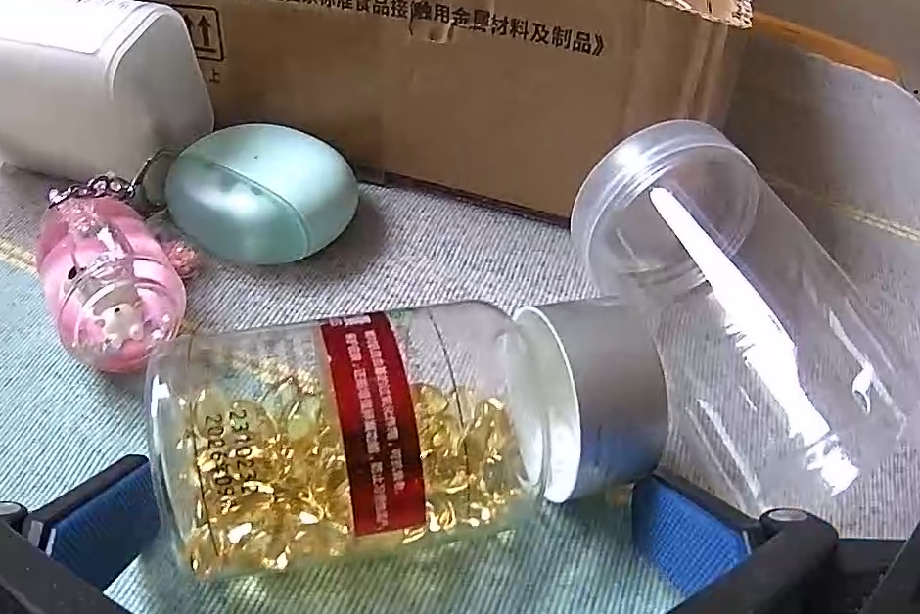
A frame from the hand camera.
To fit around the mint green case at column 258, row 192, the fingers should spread 5.8 cm.
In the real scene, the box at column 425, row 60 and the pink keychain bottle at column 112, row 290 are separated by 10.5 cm, point to point.
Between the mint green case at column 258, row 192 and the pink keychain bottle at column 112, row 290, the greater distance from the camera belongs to the mint green case.
